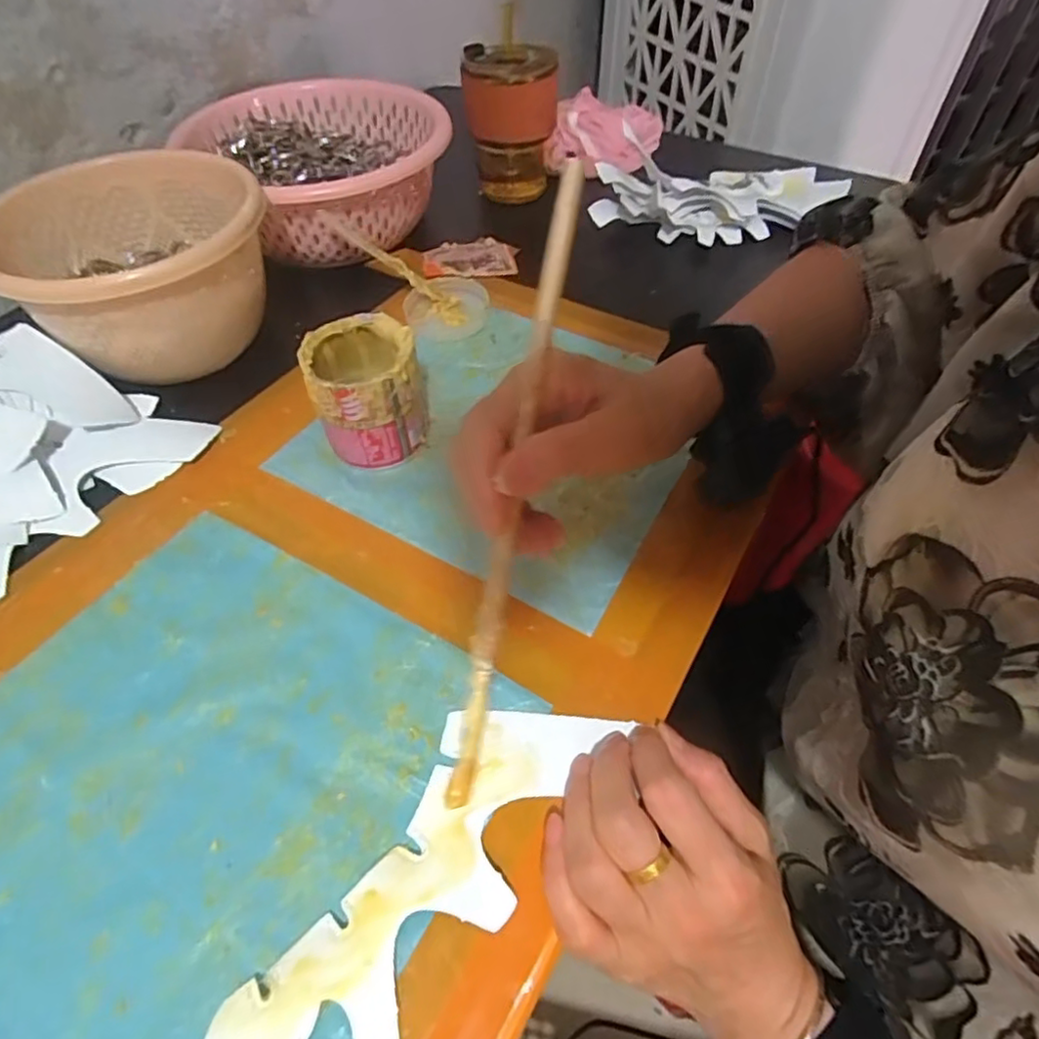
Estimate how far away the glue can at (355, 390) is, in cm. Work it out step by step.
Edges: (346, 317), (390, 466)
Physical size ≈ 9.8 cm
Size in the image = √((390 - 346)² + (466 - 317)²) = 155 px
Focal length ≈ 630 px
Distance from the camera = focal length · physical size / size in the image = 630 · 9.8 / 155 = 39.8 cm
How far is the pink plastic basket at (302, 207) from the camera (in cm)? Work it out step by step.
Edges: (166, 141), (450, 141)
Physical size ≈ 25.2 cm
Size in the image = 450 - 166 = 284 px
Distance from the camera = focal length · physical size / size in the image = 630 · 25.2 / 284 = 55.9 cm
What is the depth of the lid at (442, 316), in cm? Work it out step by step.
Edges: (402, 307), (490, 307)
Physical size ≈ 7.0 cm
Size in the image = 490 - 402 = 88 px
Distance from the camera = focal length · physical size / size in the image = 630 · 7.0 / 88 = 50.1 cm
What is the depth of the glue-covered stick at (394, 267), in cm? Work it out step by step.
Edges: (326, 211), (463, 323)
Physical size ≈ 14.2 cm
Size in the image = √((463 - 326)² + (323 - 211)²) = 177 px
Distance from the camera = focal length · physical size / size in the image = 630 · 14.2 / 177 = 50.5 cm
